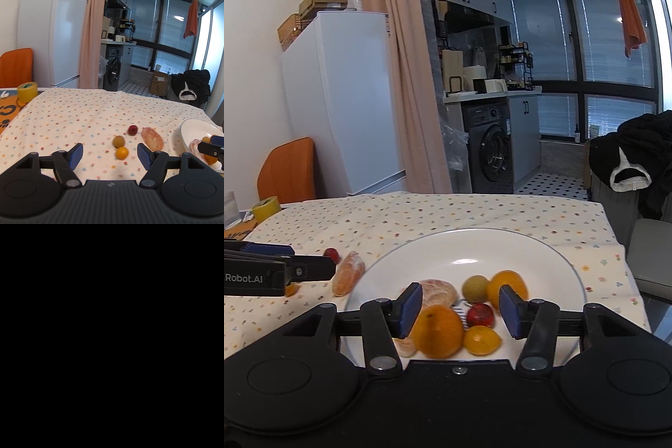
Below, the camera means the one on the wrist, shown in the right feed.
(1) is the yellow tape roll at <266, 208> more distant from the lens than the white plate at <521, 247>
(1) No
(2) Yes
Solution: 2
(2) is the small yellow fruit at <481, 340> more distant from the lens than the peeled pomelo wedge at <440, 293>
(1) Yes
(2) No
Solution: 2
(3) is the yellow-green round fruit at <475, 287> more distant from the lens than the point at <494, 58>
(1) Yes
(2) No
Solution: 2
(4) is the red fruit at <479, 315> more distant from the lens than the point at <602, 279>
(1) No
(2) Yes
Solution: 1
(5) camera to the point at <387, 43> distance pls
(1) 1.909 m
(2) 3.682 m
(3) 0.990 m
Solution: 3
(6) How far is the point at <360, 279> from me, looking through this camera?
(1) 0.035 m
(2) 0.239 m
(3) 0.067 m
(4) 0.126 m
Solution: 2
